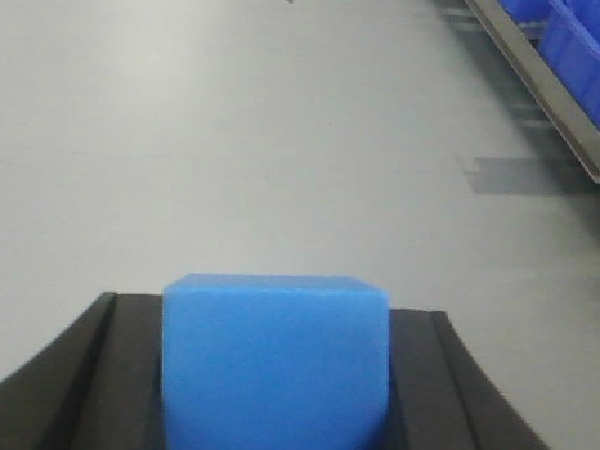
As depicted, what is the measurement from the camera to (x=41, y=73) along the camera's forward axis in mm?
1642

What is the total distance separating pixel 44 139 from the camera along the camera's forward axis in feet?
4.788

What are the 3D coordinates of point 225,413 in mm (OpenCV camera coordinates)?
(-11, 28, 95)

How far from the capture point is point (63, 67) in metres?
1.686

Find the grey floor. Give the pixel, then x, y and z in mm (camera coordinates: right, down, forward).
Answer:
[120, 125], at (-438, -243, 1526)

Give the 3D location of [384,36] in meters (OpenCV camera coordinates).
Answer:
(0.278, -0.625, 2.128)

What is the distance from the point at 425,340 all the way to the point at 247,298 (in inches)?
1.31

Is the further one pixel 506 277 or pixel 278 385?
pixel 506 277

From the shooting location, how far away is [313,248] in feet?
4.587

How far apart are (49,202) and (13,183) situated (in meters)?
0.099

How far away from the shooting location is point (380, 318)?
0.318ft

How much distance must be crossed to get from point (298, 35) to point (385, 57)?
28.5 centimetres

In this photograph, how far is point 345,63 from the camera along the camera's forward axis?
1.946 metres

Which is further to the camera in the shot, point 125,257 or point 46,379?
point 125,257

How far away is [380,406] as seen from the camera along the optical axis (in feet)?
0.318

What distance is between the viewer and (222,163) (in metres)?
1.513

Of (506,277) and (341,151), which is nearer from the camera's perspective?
(506,277)

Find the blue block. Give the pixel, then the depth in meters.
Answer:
(274, 395), 0.096 meters

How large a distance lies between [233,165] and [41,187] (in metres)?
0.438
